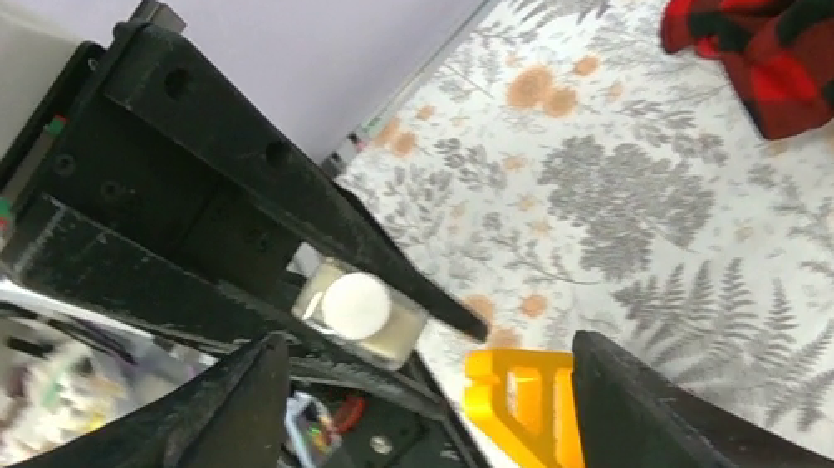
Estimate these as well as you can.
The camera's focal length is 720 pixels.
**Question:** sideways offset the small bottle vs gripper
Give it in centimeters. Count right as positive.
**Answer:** -1.9

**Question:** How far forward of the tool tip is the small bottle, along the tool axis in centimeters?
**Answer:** 3.3

